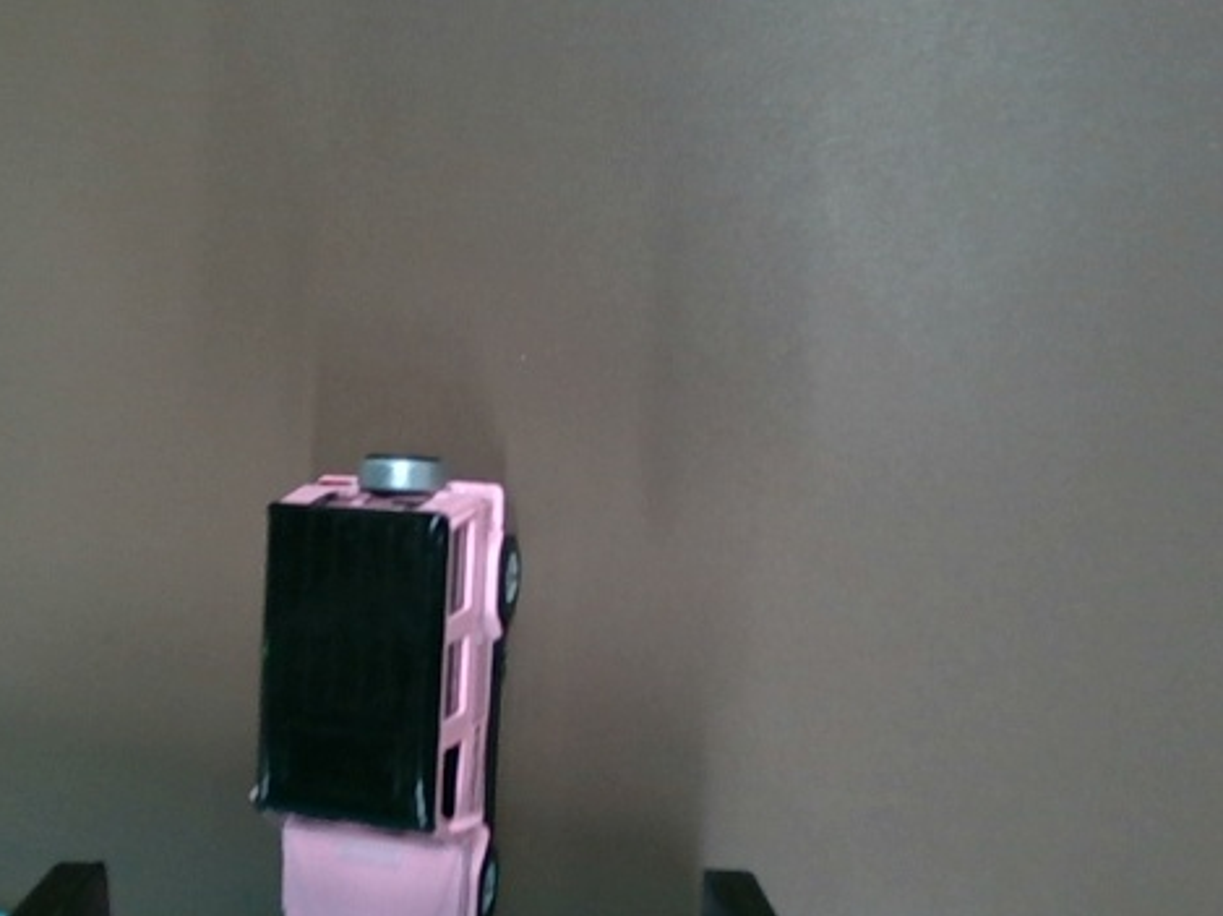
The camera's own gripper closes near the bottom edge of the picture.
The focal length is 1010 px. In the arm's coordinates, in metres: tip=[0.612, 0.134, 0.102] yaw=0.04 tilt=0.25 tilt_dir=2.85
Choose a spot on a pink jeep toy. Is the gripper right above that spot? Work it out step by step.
Pink jeep toy: at (389, 559)
Where the gripper would land: (531, 735)
Gap right in the image ~ -0.018 m
Gap up in the image ~ 0.051 m
Image right, in the arm's axes = (cos(yaw), sin(yaw)) = (cos(0.04), sin(0.04)) = (0.999, 0.040)
Image up, in the arm's axes = (-sin(yaw), cos(yaw)) = (-0.040, 0.999)
Move = gap right * image right + gap up * image up = -0.018 * (0.999, 0.040) + 0.051 * (-0.040, 0.999) = (-0.020, 0.050) m
Target = tip + move = (0.612, 0.134) + (-0.020, 0.050) = (0.592, 0.184) m
Length of the move = sqrt((-0.020)**2 + 0.050**2) = 0.054 m
Lined up (within 0.02 m)? 0.054 >= 0.02, so no
